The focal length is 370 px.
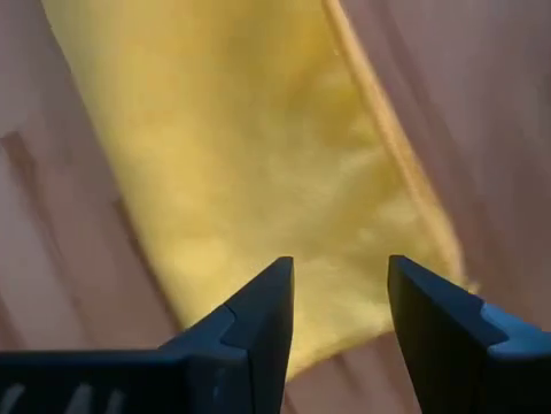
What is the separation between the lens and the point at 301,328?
0.658 feet

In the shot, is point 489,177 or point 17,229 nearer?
point 489,177

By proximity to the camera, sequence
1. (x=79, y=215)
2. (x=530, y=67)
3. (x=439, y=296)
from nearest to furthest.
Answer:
(x=439, y=296)
(x=530, y=67)
(x=79, y=215)

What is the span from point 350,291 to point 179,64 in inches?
6.04

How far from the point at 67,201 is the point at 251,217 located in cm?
10.9

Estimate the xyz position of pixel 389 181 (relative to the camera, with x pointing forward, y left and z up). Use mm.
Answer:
(190, -60, 13)

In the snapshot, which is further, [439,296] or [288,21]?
[288,21]

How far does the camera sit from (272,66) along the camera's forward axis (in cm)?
19.8

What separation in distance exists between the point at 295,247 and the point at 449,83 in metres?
0.117

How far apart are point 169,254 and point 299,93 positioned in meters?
0.113

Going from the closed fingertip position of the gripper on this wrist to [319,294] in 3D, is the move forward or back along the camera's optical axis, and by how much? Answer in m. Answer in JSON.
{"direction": "forward", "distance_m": 0.092}

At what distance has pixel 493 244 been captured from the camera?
7.19 inches

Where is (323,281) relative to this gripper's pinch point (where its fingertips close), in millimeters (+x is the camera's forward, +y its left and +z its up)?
(91, -6, -21)

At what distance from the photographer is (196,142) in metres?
0.208

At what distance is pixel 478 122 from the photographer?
18.1 centimetres

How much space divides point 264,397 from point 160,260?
0.159 meters

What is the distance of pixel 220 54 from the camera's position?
203 mm

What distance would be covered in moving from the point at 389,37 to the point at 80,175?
18.6 centimetres

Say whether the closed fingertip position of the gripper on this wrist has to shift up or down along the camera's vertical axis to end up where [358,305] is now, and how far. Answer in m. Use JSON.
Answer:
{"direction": "down", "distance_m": 0.034}

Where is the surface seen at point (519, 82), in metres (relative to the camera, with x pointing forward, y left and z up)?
(0.177, -0.123, 0.063)

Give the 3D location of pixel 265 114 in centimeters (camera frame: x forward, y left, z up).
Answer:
(20.0, 0.5, 4.9)

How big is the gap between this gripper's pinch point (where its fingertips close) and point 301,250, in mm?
93

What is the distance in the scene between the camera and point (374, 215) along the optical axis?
192 millimetres

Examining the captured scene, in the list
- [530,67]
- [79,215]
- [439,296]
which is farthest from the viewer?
[79,215]

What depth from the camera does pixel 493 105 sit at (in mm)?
179

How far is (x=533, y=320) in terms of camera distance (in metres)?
0.181

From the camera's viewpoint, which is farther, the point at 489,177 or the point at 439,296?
the point at 489,177
